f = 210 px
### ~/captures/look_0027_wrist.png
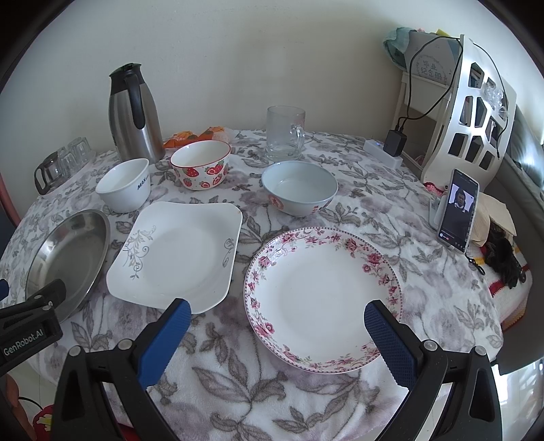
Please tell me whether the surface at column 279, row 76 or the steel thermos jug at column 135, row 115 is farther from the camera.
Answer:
The surface at column 279, row 76.
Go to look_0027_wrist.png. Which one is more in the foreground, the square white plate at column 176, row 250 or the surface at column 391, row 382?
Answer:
The surface at column 391, row 382.
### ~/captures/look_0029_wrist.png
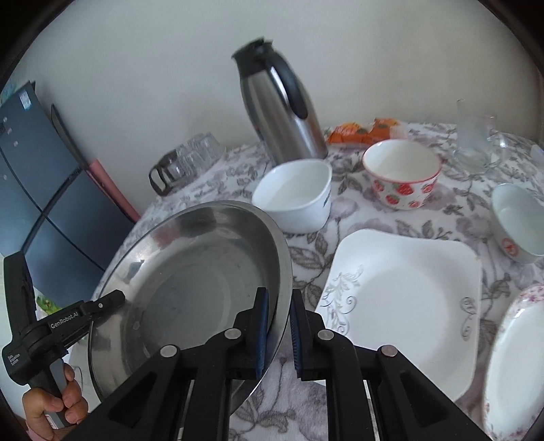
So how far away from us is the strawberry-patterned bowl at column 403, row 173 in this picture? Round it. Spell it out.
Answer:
Eleven inches.
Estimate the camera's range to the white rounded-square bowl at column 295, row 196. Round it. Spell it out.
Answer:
Fourteen inches.
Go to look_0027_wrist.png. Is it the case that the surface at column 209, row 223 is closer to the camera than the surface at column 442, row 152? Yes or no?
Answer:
Yes.
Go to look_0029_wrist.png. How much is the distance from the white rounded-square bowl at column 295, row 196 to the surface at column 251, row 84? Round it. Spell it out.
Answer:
Nine inches.
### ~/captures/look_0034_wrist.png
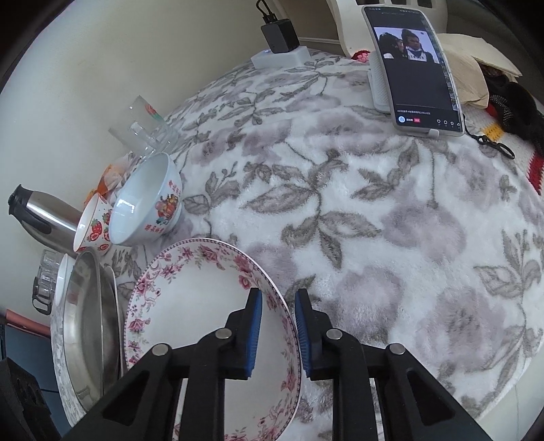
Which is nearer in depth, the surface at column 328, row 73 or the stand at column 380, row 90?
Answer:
The stand at column 380, row 90.
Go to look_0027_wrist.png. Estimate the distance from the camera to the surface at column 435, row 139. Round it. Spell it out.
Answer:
Sixteen inches.
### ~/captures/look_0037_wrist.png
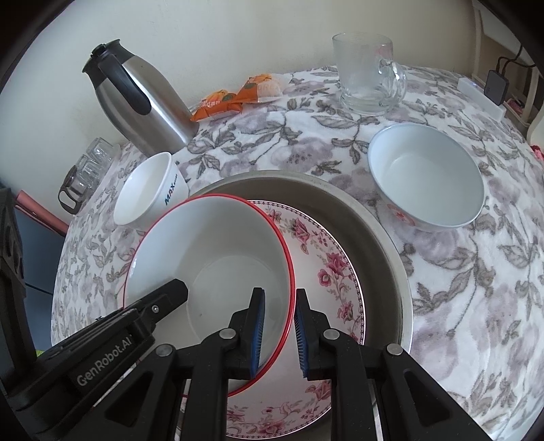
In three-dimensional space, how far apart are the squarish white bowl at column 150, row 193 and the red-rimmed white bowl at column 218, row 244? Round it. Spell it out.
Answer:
Nine inches.
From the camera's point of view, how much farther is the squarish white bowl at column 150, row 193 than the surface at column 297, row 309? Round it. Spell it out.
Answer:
Eight inches.
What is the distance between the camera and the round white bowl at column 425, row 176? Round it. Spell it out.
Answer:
Six inches.
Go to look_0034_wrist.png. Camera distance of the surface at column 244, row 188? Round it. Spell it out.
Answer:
Eight inches.
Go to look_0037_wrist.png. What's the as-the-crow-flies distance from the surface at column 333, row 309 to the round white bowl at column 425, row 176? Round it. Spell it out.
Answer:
Six inches.
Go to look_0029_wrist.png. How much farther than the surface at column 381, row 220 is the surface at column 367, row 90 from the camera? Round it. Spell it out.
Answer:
Six inches.
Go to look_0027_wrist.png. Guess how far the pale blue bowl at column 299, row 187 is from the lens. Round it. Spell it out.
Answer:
Thirteen inches.
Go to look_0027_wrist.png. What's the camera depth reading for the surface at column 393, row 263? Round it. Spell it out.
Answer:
Eleven inches.
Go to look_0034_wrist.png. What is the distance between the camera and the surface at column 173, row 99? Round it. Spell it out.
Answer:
Sixteen inches.
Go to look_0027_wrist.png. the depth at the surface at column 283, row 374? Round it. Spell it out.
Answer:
Seven inches.
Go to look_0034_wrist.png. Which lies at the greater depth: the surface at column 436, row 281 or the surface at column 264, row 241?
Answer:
The surface at column 264, row 241.
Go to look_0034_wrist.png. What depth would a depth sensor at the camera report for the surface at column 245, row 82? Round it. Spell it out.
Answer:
Twelve inches.
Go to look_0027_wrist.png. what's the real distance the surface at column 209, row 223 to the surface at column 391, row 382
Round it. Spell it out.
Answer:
Twelve inches.
